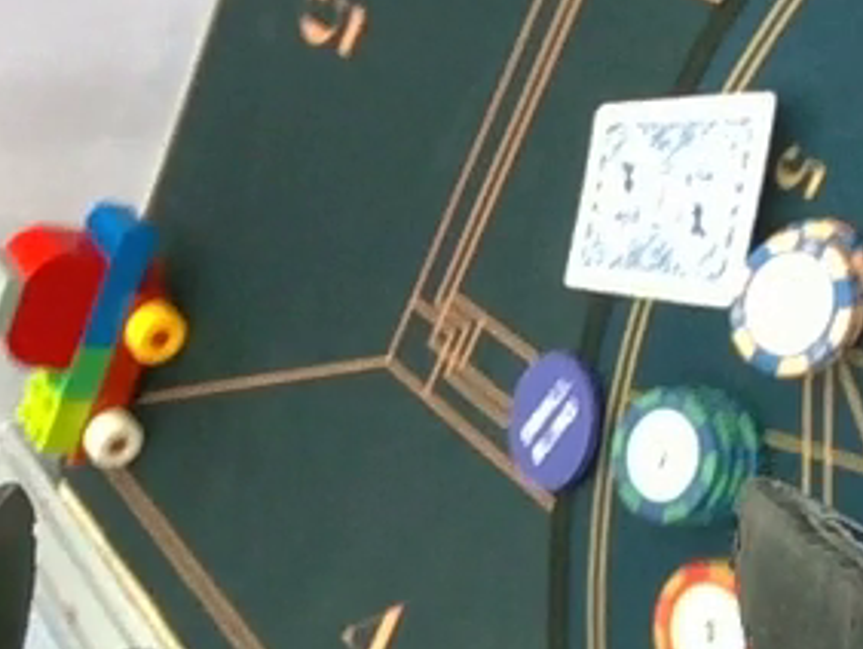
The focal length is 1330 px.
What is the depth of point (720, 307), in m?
0.417
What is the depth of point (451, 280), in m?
0.520
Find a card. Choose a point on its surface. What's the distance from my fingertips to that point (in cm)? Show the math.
Where the fingertips would meet: pixel (368, 584), depth ≈ 14.8 cm
Card: pixel (671, 191), depth ≈ 43.1 cm
Ahead = object depth − fingertip depth = 43.1 − 14.8 = 28.3 cm
Right of the fingertips ≈ 9.4 cm
Down from the fingertips ≈ -7.7 cm
Straight-line distance = √(ahead² + right² + down²) = √(28.3² + 9.4² + (-7.7)²) = 30.8 cm
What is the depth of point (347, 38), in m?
0.584
